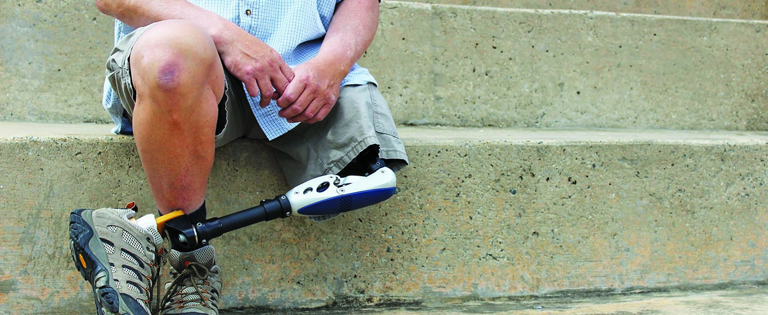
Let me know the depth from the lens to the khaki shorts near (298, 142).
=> 6 feet
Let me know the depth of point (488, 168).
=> 6 feet
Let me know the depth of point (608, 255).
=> 6 feet
